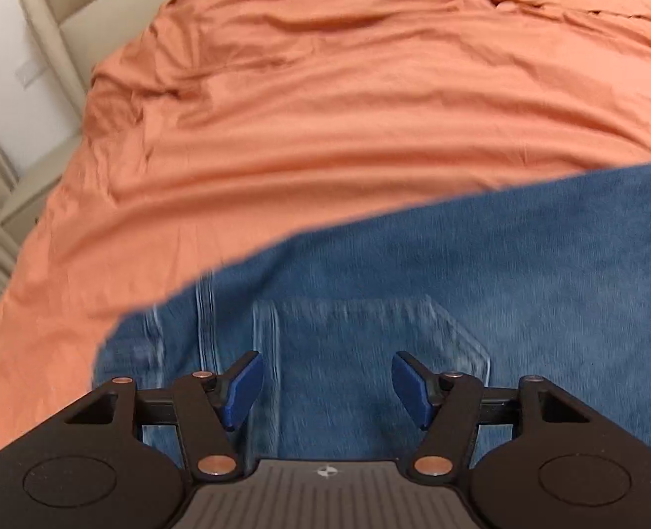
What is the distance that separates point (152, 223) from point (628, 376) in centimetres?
43.2

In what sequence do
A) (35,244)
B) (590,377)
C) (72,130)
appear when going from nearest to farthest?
(590,377) → (35,244) → (72,130)

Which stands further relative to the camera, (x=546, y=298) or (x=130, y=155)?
(x=130, y=155)

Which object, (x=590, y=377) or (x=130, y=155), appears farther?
(x=130, y=155)

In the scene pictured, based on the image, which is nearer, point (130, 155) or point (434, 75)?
point (434, 75)

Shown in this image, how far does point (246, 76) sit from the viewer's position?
570 millimetres

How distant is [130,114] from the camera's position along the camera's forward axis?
2.274ft

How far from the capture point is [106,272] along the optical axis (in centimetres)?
33.5

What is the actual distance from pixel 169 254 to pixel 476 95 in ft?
1.233

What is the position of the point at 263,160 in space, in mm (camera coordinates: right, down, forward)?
(-66, -111, 379)

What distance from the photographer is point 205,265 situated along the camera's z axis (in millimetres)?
312

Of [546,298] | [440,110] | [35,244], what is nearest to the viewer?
[546,298]

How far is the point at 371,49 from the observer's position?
536mm

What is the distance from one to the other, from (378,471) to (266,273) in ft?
0.638

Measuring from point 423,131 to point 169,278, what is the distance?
0.284 metres

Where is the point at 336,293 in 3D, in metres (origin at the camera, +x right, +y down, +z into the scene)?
(0.007, 0.018, 0.228)

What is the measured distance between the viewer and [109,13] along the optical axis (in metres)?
0.784

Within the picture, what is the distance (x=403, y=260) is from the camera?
0.227m

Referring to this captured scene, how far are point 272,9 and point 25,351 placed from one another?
0.731 metres

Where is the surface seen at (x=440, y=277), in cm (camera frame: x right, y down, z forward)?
(6.8, 0.7, 21.3)

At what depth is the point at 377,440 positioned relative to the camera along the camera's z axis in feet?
0.546

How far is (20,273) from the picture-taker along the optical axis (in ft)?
1.358

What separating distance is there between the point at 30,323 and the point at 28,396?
103 mm
